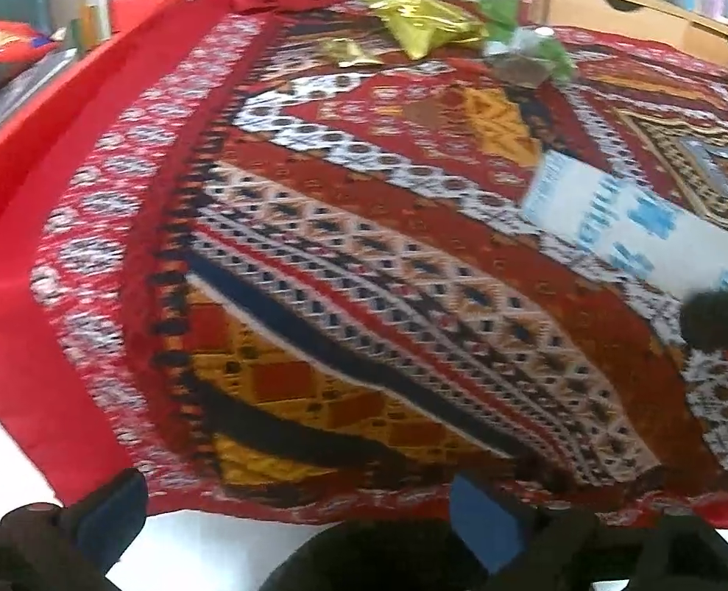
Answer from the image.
Estimate the distance from the camera to the spot at (709, 142).
a: 42.4 cm
b: 17.1 cm
c: 26.9 cm
Answer: a
depth from camera for the spot at (500, 427)
a: 28.1 cm
b: 47.0 cm
Answer: a
When you look at this picture and think about how far things are from the camera, which would you say is nearer, the spot at (115, 232) or the spot at (647, 90)?
a: the spot at (115, 232)
b: the spot at (647, 90)
Answer: a
the spot at (295, 509) further from lens than the spot at (661, 150)
a: No
b: Yes
Answer: a
I need to know: is the spot at (185, 21) over 90 cm from the camera?
a: No
b: Yes
Answer: a
Roughly how far is the spot at (185, 21) from the spot at (500, 427) in the actual scene?
a: 47.3 cm
b: 103.2 cm
Answer: a
